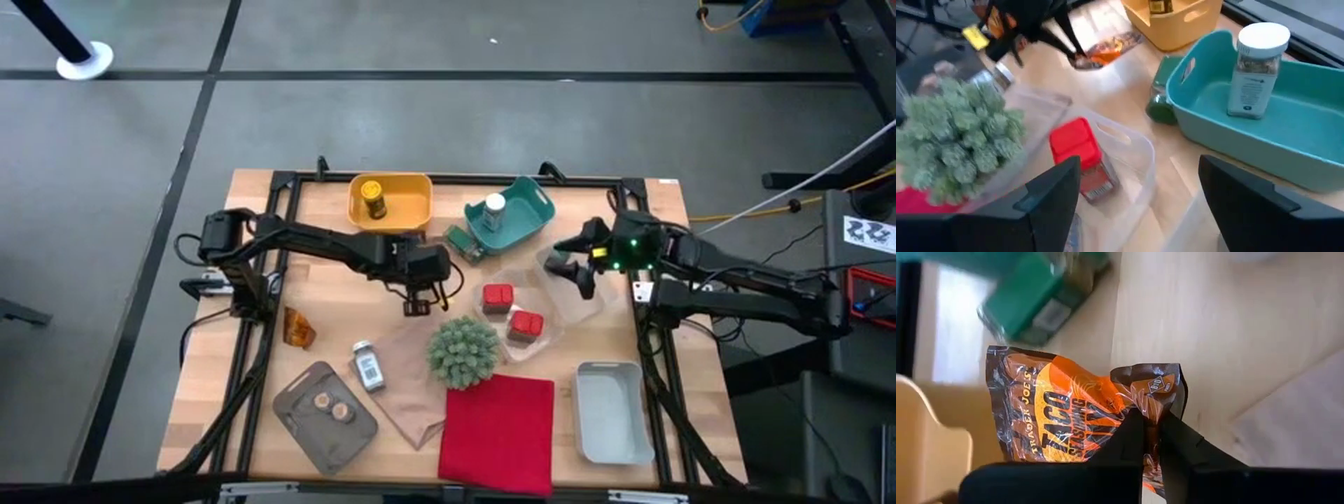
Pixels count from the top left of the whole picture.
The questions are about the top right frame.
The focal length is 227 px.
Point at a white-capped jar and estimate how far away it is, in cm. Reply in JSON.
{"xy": [1254, 70], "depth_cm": 24.0}
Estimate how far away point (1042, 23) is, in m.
0.305
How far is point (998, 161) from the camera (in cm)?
25.4
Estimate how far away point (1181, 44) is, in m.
0.408
